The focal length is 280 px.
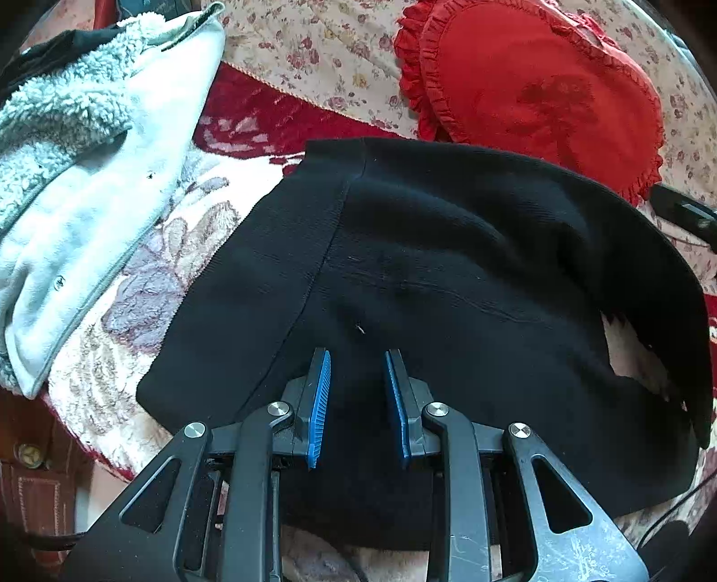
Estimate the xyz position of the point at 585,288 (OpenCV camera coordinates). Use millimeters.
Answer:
(159, -4, 142)

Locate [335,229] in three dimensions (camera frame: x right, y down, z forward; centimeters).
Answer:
(-1.1, -3.9, 16.2)

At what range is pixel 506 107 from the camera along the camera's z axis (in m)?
0.230

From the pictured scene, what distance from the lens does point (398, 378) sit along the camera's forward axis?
0.319 feet

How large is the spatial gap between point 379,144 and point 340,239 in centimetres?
9.9

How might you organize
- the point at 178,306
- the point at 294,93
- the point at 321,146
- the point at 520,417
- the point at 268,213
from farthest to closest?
the point at 294,93 → the point at 321,146 → the point at 268,213 → the point at 178,306 → the point at 520,417

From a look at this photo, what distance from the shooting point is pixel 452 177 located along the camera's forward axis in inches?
6.81

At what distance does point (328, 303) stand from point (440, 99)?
297 millimetres

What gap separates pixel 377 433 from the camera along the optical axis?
115 millimetres

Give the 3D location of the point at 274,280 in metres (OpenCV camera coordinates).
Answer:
(-0.043, -0.007, 0.144)

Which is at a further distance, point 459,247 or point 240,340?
point 459,247

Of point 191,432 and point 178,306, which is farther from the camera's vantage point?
point 178,306

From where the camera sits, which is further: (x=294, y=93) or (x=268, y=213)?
(x=294, y=93)

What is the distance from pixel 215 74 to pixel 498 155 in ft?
1.105

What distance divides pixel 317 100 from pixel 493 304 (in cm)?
39.2

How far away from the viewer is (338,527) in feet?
0.318

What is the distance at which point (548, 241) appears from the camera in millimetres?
143

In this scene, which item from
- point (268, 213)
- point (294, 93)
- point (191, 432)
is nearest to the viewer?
point (191, 432)

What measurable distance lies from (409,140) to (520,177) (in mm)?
89

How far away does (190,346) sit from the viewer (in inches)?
4.80

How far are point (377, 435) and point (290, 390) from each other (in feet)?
0.165

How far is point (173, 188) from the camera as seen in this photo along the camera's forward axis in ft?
0.637

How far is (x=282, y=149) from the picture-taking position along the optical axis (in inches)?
9.59
